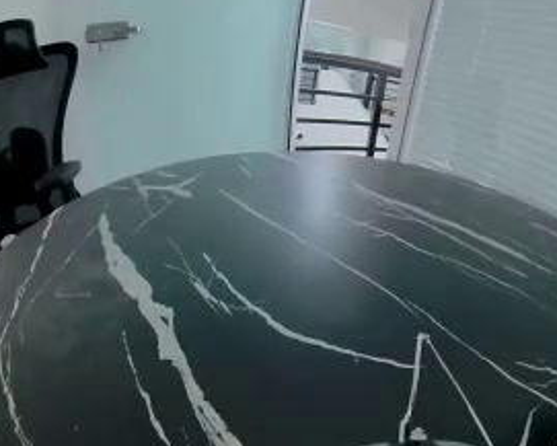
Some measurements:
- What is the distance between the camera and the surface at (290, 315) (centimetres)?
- 22 centimetres
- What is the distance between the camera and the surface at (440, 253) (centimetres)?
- 29 centimetres
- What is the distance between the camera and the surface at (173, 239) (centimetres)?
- 33 centimetres
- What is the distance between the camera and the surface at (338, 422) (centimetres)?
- 14 centimetres
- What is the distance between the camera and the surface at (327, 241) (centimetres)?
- 31 centimetres
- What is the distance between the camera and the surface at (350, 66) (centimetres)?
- 197 centimetres
